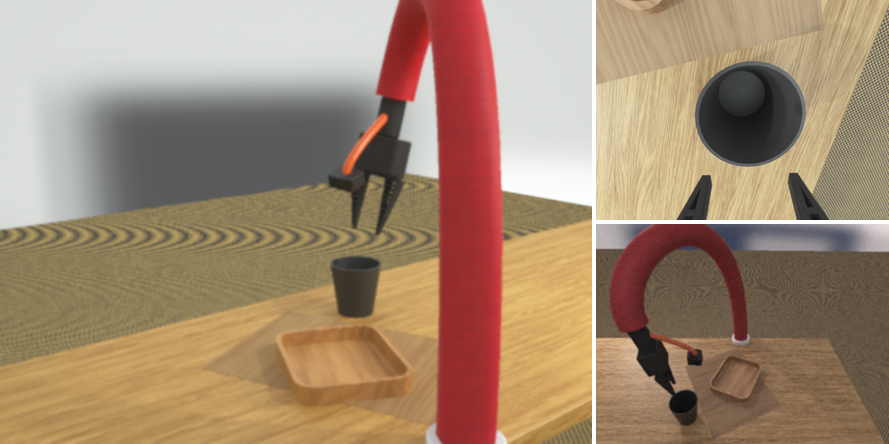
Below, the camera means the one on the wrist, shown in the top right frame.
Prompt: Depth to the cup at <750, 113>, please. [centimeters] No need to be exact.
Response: About 25 centimeters

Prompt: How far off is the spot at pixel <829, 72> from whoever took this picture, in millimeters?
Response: About 249 millimeters

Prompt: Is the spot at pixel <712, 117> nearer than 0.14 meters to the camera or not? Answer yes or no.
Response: No

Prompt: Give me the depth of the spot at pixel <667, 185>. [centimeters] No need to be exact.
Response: About 28 centimeters

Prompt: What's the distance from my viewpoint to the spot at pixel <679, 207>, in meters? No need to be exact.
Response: About 0.29 meters

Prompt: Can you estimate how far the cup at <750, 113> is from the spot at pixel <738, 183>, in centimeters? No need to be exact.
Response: About 11 centimeters

